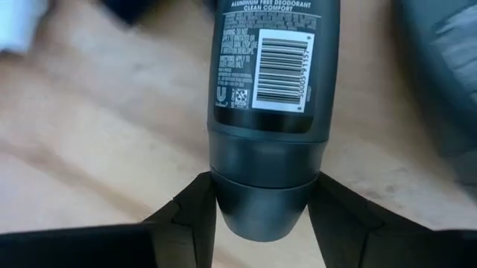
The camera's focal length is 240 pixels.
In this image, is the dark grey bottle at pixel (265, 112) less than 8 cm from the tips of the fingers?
yes
